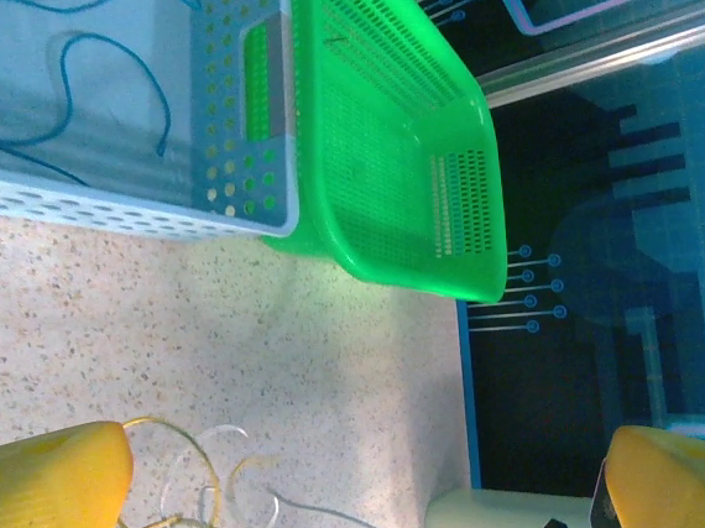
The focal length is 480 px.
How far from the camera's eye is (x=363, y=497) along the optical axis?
0.442 m

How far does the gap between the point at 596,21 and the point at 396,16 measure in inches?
13.19

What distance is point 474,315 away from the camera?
738mm

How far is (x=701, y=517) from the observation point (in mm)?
67

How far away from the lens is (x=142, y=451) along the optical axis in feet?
0.895

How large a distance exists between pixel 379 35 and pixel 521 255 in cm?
39.3

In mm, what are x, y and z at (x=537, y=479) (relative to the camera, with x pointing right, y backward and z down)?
(261, -663, 303)

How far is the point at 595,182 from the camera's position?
65.8 centimetres

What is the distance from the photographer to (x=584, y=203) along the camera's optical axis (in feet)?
2.176

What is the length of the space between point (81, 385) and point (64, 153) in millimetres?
123

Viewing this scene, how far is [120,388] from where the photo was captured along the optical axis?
268 mm

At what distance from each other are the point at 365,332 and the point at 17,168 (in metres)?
0.322

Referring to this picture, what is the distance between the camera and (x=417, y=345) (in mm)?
572

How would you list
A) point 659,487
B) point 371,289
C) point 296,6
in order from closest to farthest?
1. point 659,487
2. point 296,6
3. point 371,289

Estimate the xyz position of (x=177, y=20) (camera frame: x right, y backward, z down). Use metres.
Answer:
(-0.120, -0.332, -0.167)

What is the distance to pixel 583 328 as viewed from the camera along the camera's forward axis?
649 millimetres

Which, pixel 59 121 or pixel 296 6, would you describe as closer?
pixel 59 121

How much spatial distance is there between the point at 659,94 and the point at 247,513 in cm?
68.4

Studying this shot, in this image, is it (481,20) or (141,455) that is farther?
(481,20)

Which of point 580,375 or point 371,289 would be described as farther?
point 580,375

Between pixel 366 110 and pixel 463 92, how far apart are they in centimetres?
12.5

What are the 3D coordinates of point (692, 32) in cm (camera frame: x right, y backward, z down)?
(42.1, -59.0, -28.7)

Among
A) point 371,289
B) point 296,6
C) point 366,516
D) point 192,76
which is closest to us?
point 296,6
